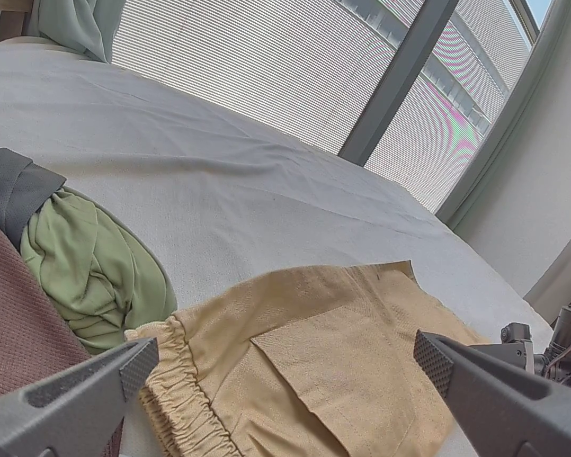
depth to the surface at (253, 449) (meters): 0.120
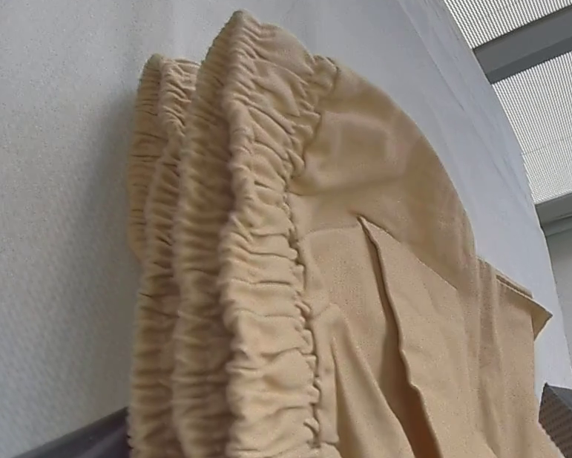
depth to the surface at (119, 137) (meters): 0.113
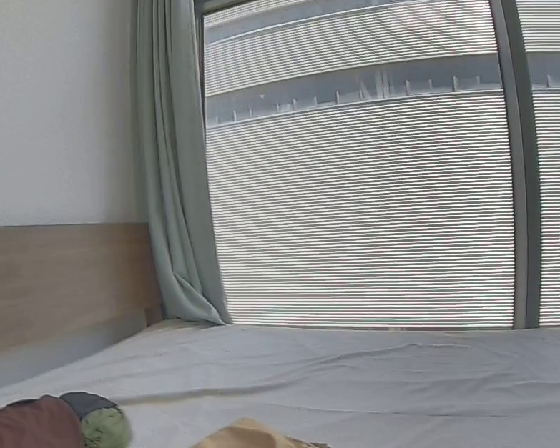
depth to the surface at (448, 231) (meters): 1.433
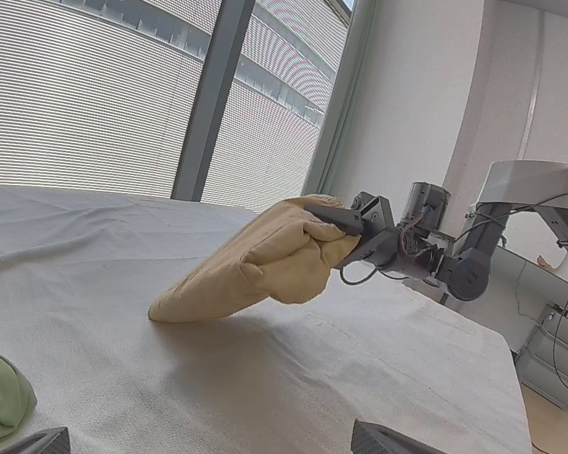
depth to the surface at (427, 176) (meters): 2.001
